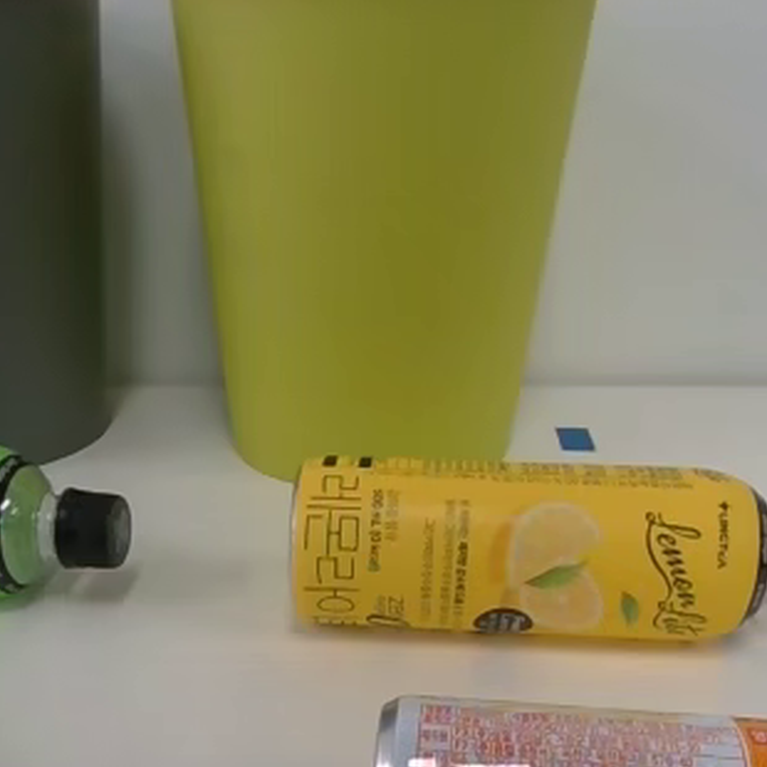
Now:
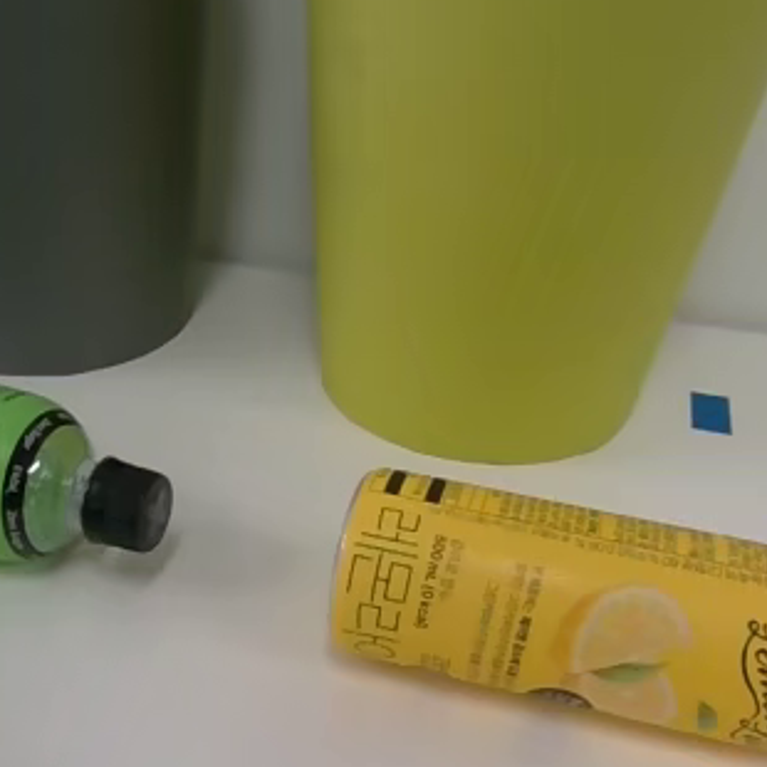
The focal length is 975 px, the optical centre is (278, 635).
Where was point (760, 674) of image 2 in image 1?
[665, 555]
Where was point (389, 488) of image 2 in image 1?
[326, 464]
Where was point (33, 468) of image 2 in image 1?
[4, 505]
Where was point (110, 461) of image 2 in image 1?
[71, 491]
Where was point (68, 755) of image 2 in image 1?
[72, 729]
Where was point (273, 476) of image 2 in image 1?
[211, 519]
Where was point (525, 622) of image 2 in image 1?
[463, 547]
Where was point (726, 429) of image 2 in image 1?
[590, 447]
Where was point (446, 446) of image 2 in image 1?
hidden
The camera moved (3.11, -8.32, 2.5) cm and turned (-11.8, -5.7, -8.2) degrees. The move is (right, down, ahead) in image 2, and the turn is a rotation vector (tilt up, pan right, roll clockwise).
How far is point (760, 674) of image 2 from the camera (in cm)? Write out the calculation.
In image 1: (665, 555)
Lens distortion: small
Corrected for the turn = (665, 555) rotated by (11.8, 5.7, 8.2) degrees = (821, 407)
Disparity in y = 407 - 674 = -267 px
Pixels from centre = 407 - 635 = -228 px
Depth = (focal length * move down - pixels from centre * move ahead) / disparity = (975 * (-8.32) - (-228) * 2.5) / (-267) = (-8112 - (-570)) / (-267) = -7542 / (-267) = 28.2 cm
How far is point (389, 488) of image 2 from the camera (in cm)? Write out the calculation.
In image 1: (326, 464)
Lens distortion: small
Corrected for the turn = (326, 464) rotated by (11.8, 5.7, 8.2) degrees = (471, 260)
Disparity in y = 260 - 488 = -228 px
Pixels from centre = 260 - 635 = -375 px
Depth = (focal length * move down - pixels from centre * move ahead) / disparity = (975 * (-8.32) - (-375) * 2.5) / (-228) = (-8112 - (-937.5)) / (-228) = -7174.5 / (-228) = 31.5 cm
